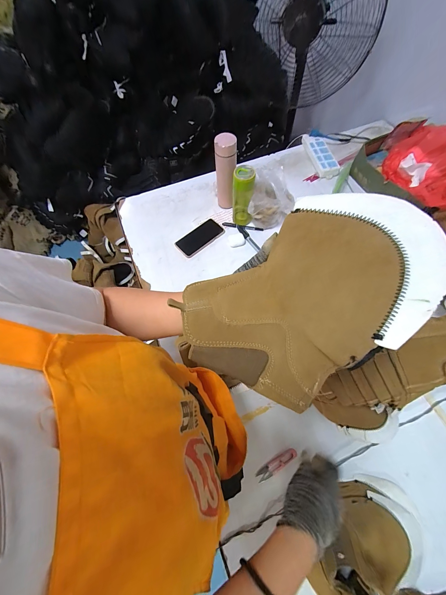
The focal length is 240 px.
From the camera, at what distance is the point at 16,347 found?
0.576 ft

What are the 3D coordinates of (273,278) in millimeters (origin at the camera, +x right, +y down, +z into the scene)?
(54, -20, 259)

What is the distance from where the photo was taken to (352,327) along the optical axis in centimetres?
20.8

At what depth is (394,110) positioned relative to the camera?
121.5 centimetres

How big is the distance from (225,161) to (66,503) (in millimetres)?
815

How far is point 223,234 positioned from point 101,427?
2.403 ft

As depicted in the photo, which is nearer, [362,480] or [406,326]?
[406,326]

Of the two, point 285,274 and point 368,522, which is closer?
point 285,274

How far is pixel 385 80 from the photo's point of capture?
3.633 feet

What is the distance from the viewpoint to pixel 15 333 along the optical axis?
0.178 metres

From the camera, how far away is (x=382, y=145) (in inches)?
35.19

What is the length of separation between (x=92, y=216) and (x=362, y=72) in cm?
159.4

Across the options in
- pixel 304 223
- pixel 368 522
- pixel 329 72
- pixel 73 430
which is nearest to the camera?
pixel 73 430

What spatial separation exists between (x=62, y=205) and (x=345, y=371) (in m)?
1.971

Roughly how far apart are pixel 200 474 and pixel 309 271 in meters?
0.247

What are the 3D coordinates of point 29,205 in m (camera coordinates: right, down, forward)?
(-1.402, -0.673, 1.767)

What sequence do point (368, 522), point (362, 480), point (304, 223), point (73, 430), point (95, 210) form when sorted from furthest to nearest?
1. point (95, 210)
2. point (362, 480)
3. point (368, 522)
4. point (304, 223)
5. point (73, 430)

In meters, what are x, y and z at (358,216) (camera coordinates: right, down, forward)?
(0.144, -0.086, 0.257)

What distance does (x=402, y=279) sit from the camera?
0.213m

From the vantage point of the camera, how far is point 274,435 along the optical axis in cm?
57.8

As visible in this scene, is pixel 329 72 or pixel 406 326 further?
pixel 329 72

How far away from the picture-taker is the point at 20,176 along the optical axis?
1.651 m

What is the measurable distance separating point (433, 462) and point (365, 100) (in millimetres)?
1504
